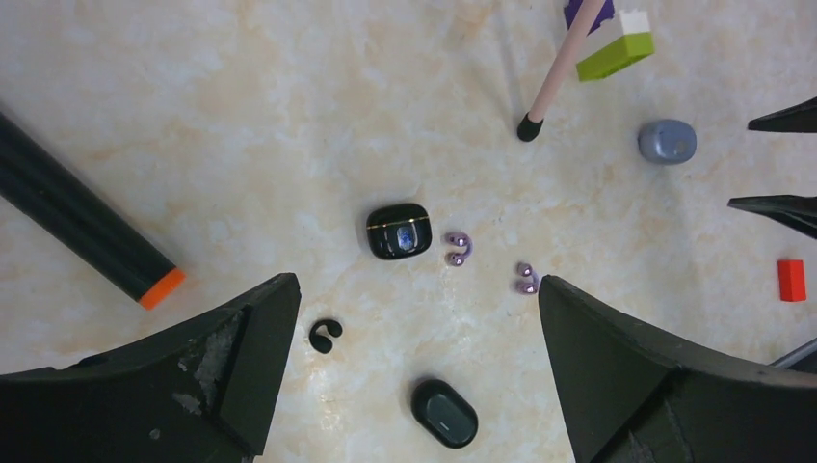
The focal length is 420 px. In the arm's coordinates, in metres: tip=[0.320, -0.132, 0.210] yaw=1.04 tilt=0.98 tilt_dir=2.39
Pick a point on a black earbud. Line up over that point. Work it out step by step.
Black earbud: at (322, 342)
Where the gripper would land: (338, 272)
Error right in the image ≈ -0.013 m
Error up in the image ≈ -0.055 m
Image right, in the arm's axes = (cos(yaw), sin(yaw)) = (cos(1.04), sin(1.04)) = (0.506, 0.862)
Image up, in the arm's axes = (-sin(yaw), cos(yaw)) = (-0.862, 0.506)
Move = error right × image right + error up × image up = -0.013 × (0.506, 0.862) + (-0.055) × (-0.862, 0.506) = (0.041, -0.039) m
Goal = tip + move = (0.320, -0.132) + (0.041, -0.039) = (0.361, -0.171) m
Length of the move = √(0.041² + (-0.039)²) = 0.057 m
Lined up before the move (within 0.02 m)? 0.057 ≥ 0.02, so no
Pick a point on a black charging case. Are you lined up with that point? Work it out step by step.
Black charging case: at (443, 412)
Where the gripper would land: (338, 272)
Error right in the image ≈ 0.084 m
Error up in the image ≈ -0.115 m
Image right, in the arm's axes = (cos(yaw), sin(yaw)) = (cos(1.04), sin(1.04)) = (0.506, 0.862)
Image up, in the arm's axes = (-sin(yaw), cos(yaw)) = (-0.862, 0.506)
Move = error right × image right + error up × image up = 0.084 × (0.506, 0.862) + (-0.115) × (-0.862, 0.506) = (0.142, 0.014) m
Goal = tip + move = (0.320, -0.132) + (0.142, 0.014) = (0.462, -0.118) m
Length of the move = √(0.142² + 0.014²) = 0.143 m
Lined up (within 0.02 m)? 0.143 ≥ 0.02, so no
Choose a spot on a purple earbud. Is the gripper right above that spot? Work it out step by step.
Purple earbud: at (458, 238)
Where the gripper would land: (338, 272)
Error right in the image ≈ 0.102 m
Error up in the image ≈ 0.029 m
Image right, in the arm's axes = (cos(yaw), sin(yaw)) = (cos(1.04), sin(1.04)) = (0.506, 0.862)
Image up, in the arm's axes = (-sin(yaw), cos(yaw)) = (-0.862, 0.506)
Move = error right × image right + error up × image up = 0.102 × (0.506, 0.862) + 0.029 × (-0.862, 0.506) = (0.027, 0.103) m
Goal = tip + move = (0.320, -0.132) + (0.027, 0.103) = (0.347, -0.029) m
Length of the move = √(0.027² + 0.103²) = 0.106 m
Lined up (within 0.02 m)? 0.106 ≥ 0.02, so no
